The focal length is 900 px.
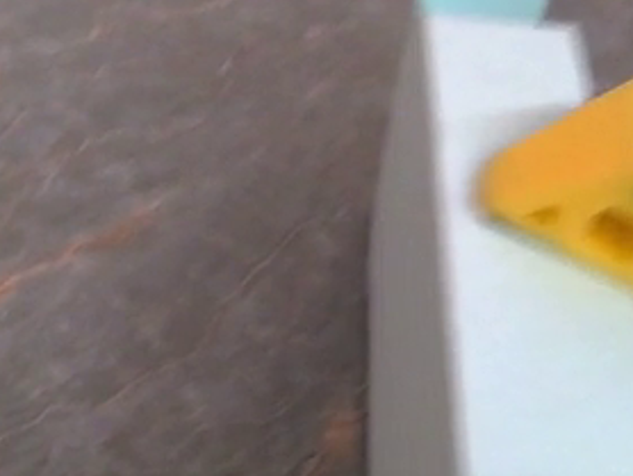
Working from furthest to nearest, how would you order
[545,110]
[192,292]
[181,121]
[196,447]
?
[181,121]
[192,292]
[196,447]
[545,110]

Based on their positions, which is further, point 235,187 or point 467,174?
point 235,187

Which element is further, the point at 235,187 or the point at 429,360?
the point at 235,187

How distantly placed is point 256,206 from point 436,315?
158 mm

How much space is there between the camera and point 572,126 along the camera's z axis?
182 millimetres

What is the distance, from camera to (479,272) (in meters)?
0.173

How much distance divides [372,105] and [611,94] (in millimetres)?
210

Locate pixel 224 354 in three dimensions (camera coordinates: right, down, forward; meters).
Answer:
(-0.029, 0.036, 0.275)

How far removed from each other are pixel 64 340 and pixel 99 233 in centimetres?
4.6

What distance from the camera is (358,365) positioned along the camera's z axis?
0.285 m

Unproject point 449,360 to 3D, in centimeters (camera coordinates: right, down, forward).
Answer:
(2.3, 2.2, 16.0)

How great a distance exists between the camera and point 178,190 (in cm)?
32.0

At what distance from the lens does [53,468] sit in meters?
0.233

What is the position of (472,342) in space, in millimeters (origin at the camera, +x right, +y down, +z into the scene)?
(27, 19, 160)

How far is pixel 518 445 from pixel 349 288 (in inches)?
6.46

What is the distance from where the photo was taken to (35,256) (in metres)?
0.281

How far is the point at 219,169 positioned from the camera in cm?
33.3

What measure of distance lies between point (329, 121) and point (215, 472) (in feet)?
0.565

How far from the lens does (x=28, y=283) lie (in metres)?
0.273

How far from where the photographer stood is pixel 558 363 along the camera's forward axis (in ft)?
0.521

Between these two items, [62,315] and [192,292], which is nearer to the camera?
[62,315]

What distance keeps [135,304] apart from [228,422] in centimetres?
5.0

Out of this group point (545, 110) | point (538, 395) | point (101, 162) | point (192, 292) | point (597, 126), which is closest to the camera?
point (538, 395)
